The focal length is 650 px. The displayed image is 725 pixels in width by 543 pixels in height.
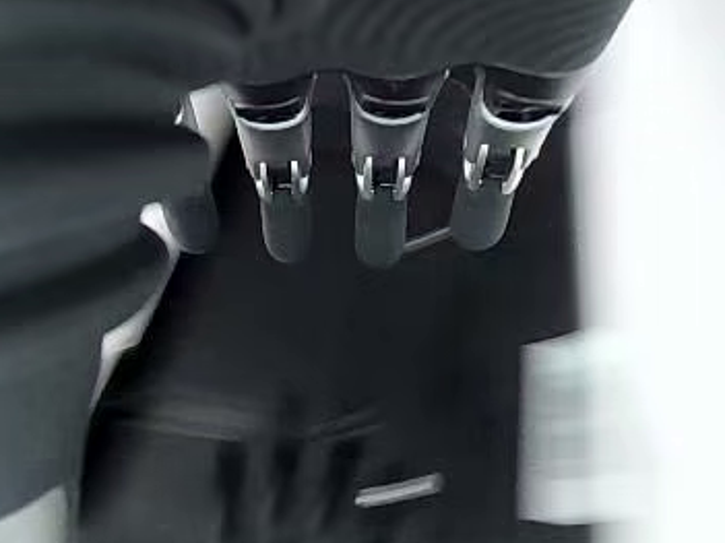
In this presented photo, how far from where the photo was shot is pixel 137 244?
2.39 inches

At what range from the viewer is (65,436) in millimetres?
59

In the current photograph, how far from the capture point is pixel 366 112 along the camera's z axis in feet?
0.437

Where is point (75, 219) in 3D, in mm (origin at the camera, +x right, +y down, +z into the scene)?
(-24, -4, 53)

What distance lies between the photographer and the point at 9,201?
47mm

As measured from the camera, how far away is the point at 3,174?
46 millimetres

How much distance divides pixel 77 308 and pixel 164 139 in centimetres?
1.7

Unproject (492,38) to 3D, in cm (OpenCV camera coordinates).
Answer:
(1.5, -2.7, 8.0)

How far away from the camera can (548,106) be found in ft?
0.405

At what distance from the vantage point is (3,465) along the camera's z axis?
5.3 cm

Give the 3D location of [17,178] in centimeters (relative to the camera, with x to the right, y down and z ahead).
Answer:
(-2.6, -0.7, 4.7)

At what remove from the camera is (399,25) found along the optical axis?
76mm

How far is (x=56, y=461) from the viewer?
5.9cm
